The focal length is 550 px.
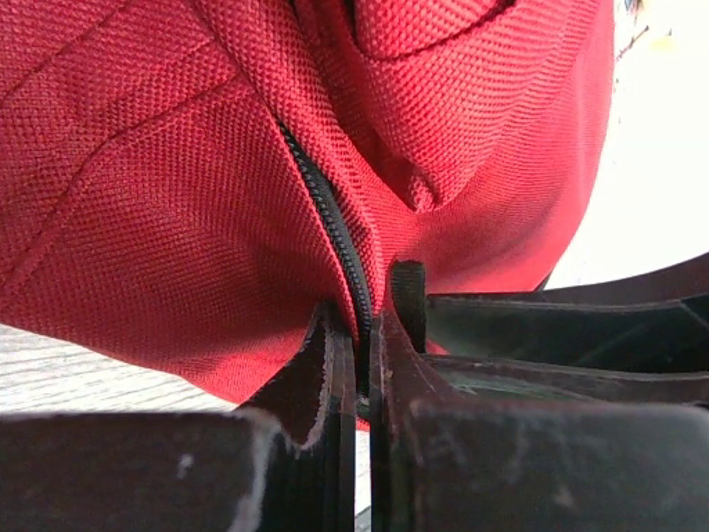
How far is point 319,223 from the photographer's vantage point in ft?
0.404

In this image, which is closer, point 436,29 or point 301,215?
point 436,29

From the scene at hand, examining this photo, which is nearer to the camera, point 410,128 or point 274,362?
point 410,128

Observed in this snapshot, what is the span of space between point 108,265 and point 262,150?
4.6 centimetres

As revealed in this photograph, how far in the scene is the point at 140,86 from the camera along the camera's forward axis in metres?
0.112

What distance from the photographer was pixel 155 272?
0.438 ft

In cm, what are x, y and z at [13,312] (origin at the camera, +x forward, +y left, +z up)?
(12.4, 7.7, -1.0)

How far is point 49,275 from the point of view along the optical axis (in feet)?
0.403

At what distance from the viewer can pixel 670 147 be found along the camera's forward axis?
0.684m

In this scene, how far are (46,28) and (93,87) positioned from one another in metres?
0.013

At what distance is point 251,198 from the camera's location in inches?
4.97

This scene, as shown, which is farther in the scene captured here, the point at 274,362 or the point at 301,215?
the point at 274,362

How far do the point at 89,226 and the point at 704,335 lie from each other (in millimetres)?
183

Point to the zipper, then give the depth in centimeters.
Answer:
(330,218), 12.4 centimeters

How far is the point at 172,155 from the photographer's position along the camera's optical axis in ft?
0.391

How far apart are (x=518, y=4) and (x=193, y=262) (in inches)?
3.68

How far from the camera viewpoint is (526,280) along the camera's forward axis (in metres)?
0.253

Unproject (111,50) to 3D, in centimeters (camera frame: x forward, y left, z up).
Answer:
(10.9, 4.9, 4.3)
